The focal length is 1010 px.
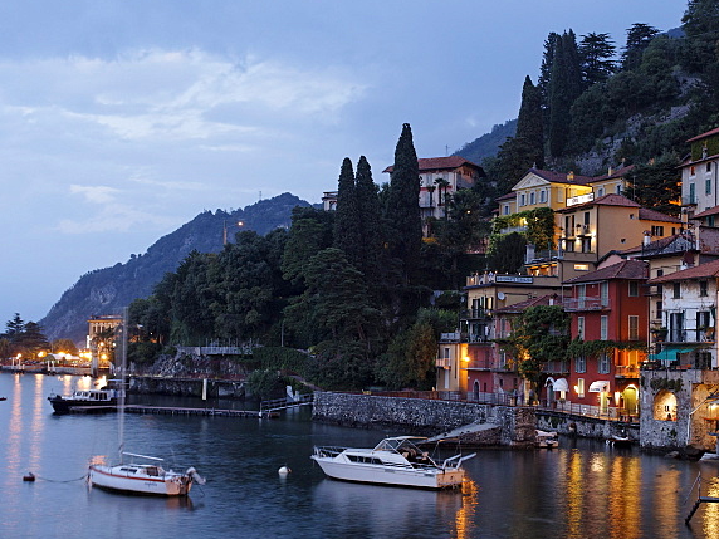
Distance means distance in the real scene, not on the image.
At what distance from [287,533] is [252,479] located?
15.0m

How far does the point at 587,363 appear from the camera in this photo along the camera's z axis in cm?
7488

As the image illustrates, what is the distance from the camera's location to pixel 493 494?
50.4m

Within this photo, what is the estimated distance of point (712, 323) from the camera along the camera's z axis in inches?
2512

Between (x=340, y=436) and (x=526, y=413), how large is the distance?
16110 millimetres

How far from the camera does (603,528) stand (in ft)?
136

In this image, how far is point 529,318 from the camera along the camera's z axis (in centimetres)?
8004

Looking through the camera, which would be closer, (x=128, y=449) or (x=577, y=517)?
(x=577, y=517)

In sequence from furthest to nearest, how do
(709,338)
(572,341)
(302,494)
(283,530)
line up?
(572,341)
(709,338)
(302,494)
(283,530)

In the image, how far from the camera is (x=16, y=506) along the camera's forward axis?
49344 millimetres

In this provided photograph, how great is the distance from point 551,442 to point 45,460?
3324cm

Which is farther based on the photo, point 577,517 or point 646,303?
point 646,303

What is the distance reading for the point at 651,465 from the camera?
58.6 metres

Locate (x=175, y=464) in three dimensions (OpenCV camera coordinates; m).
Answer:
(-11.37, 12.02, 63.12)

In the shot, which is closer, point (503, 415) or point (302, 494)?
point (302, 494)

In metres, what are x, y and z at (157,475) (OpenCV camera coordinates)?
(-10.08, 10.29, 51.13)

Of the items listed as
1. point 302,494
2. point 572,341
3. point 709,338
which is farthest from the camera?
point 572,341

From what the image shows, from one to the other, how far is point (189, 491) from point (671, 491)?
23847mm

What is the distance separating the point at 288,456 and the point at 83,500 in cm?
1802

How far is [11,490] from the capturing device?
54.3 meters

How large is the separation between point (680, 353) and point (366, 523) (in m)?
30.0

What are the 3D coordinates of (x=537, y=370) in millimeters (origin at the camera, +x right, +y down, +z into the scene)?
(13979, 7889, 79817)

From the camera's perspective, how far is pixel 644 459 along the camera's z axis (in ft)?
202
